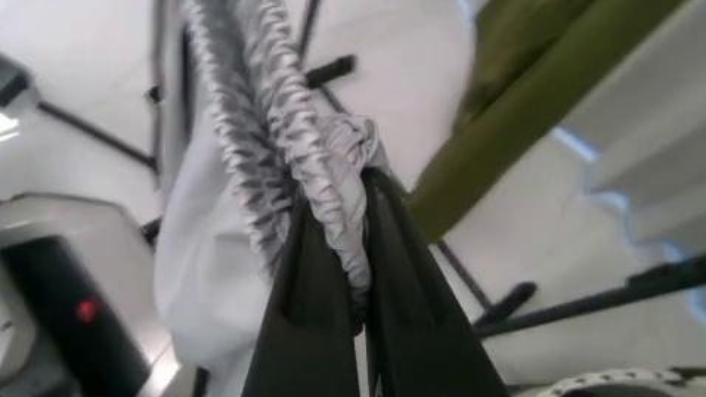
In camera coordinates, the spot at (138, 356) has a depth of 64 centimeters.
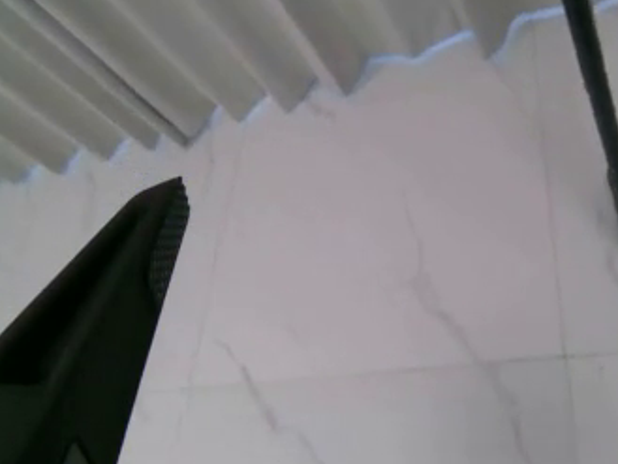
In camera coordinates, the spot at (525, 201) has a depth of 115 centimeters.
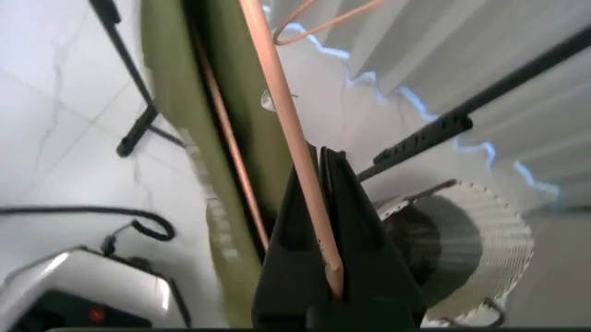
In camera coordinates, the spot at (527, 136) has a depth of 115 centimeters.
